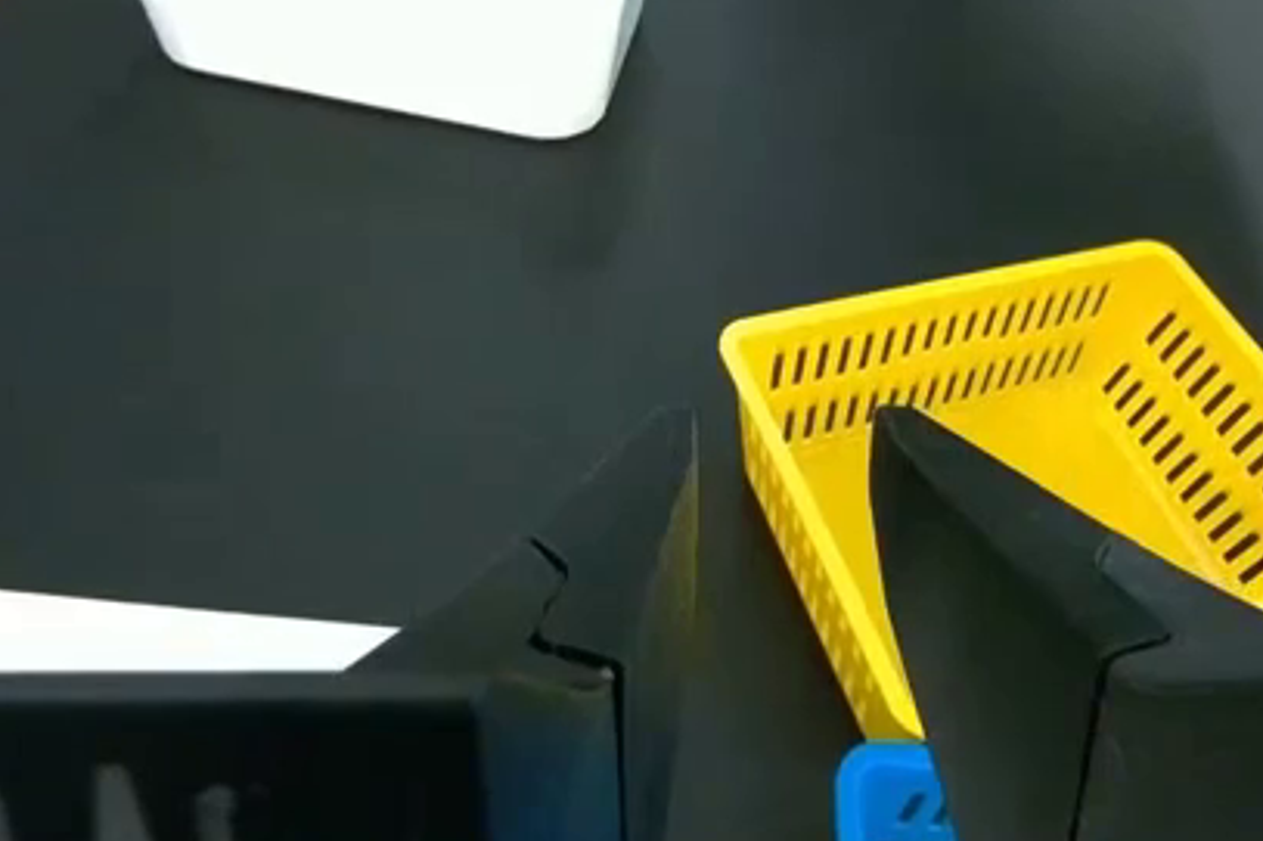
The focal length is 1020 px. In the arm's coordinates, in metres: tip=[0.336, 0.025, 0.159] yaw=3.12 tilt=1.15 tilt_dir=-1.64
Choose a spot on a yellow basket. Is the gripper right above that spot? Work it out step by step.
Yellow basket: at (1059, 411)
Where the gripper would land: below the image
Offset right in the image: about 0.125 m
Offset up in the image: about 0.147 m
Image right, in the arm's axes = (cos(yaw), sin(yaw)) = (cos(3.12), sin(3.12)) = (-1.000, 0.022)
Image up, in the arm's axes = (-sin(yaw), cos(yaw)) = (-0.022, -1.000)
Move = offset right * image right + offset up * image up = 0.125 * (-1.000, 0.022) + 0.147 * (-0.022, -1.000) = (-0.128, -0.144) m
New position = tip + move = (0.336, 0.025) + (-0.128, -0.144) = (0.208, -0.119) m
Distance to move = sqrt((-0.128)^2 + (-0.144)^2) = 0.193 m
Lined up (within 0.02 m)? 0.193 >= 0.02, so no
